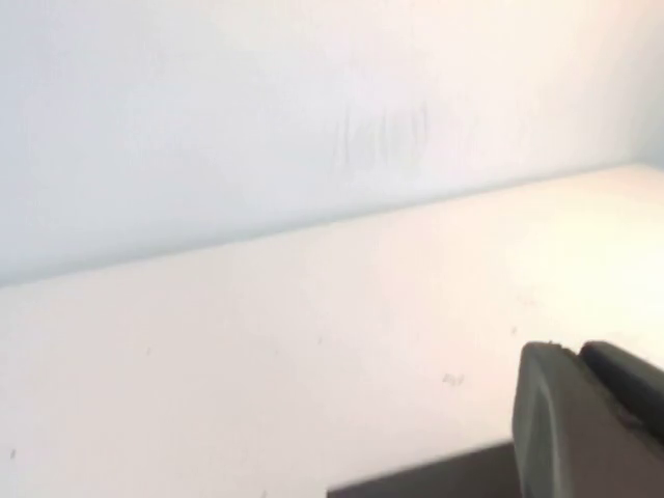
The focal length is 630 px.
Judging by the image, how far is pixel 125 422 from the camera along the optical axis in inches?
18.48

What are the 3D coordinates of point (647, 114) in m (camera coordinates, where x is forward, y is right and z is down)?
(0.933, 0.469, -0.219)

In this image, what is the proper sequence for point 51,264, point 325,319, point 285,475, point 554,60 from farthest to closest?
point 554,60
point 51,264
point 325,319
point 285,475

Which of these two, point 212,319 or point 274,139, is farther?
point 274,139

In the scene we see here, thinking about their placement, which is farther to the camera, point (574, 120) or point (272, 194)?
point (574, 120)

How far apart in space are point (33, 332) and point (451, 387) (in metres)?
0.39

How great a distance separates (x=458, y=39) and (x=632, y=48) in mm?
279

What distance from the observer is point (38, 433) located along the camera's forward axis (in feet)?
1.51

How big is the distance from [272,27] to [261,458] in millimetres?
442

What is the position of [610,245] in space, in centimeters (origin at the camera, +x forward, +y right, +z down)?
(72.5, 32.2, -2.0)

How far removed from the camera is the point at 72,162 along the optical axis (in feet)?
2.13

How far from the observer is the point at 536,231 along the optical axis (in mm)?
769

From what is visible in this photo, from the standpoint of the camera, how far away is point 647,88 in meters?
0.91

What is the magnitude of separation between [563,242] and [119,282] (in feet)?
1.66

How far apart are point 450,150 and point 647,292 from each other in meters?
0.31

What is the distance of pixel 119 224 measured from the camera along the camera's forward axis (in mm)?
704

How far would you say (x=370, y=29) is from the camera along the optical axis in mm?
703

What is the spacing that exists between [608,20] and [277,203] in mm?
489

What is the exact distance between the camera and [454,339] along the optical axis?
0.56 meters

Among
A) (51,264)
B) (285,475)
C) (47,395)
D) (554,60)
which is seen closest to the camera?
(285,475)

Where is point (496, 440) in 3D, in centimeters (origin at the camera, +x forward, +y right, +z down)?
(43.7, 11.6, 12.2)

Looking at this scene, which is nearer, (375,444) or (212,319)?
(375,444)

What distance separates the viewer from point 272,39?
665mm
